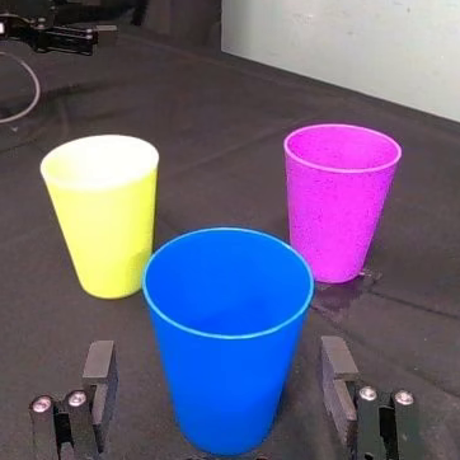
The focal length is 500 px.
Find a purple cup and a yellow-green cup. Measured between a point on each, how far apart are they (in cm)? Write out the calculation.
Purple cup: at (339, 214), depth ≈ 26.8 cm
Yellow-green cup: at (80, 174), depth ≈ 29.8 cm
Difference across the image ≈ 14.7 cm
Depth difference = 29.8 − 26.8 = 3.0 cm
Total distance = √(difference across the image² + depth difference²) = √(14.7² + 3.0²) = 15.0 cm
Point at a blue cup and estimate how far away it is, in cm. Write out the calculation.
Pixel: (226, 290)
Opposite edges: (182, 430), (245, 229)
Size in the image = √((245 − 182)² + (430 − 229)²) = 211 px
Physical size ≈ 9.2 cm
Depth = focal length × physical size ÷ size in the image = 500 × 9.2 ÷ 211 = 21.8 cm
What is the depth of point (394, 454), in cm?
13.9
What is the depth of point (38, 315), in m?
0.287
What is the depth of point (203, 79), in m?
0.641
